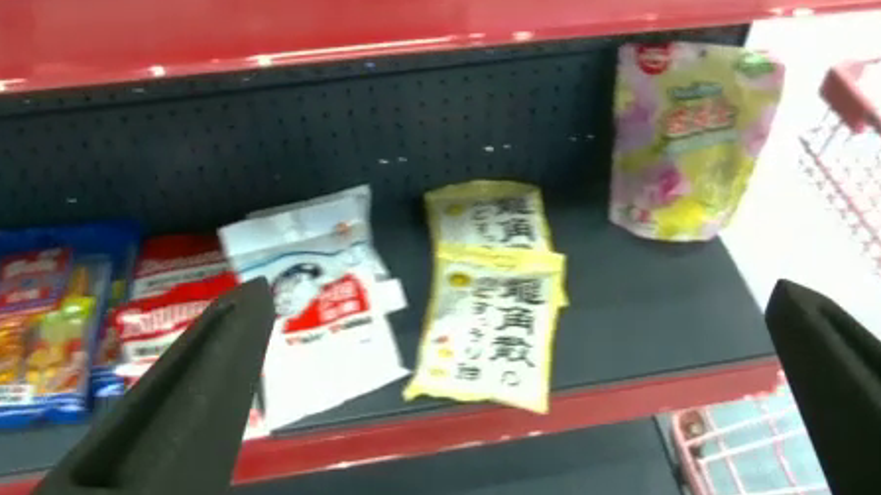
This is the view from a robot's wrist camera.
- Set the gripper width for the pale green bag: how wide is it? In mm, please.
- ~153 millimeters
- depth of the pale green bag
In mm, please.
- ~665 millimeters
